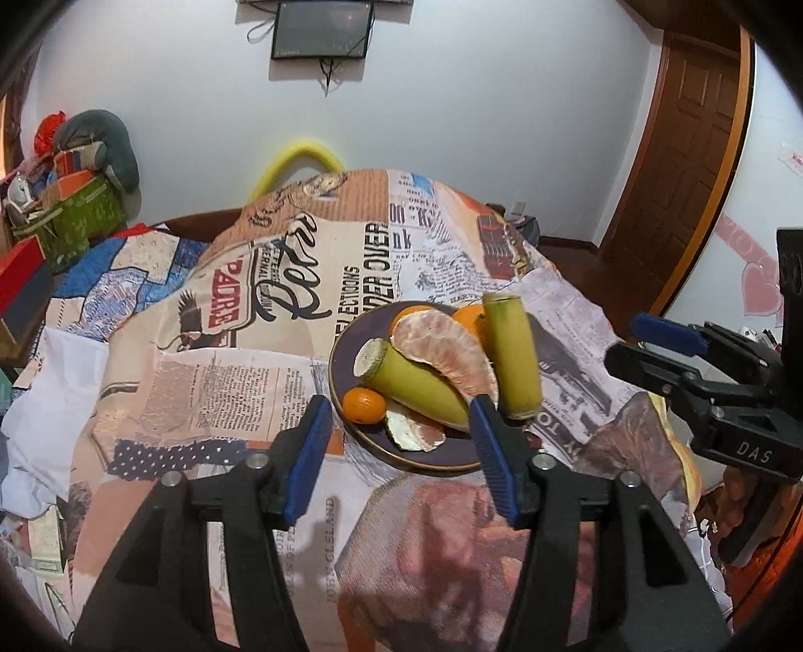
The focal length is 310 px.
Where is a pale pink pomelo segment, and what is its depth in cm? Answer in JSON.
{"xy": [427, 336], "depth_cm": 22.6}
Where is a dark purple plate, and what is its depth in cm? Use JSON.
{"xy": [455, 456], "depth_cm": 23.1}
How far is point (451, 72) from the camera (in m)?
1.085
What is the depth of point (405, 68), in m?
1.040
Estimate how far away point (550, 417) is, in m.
0.269
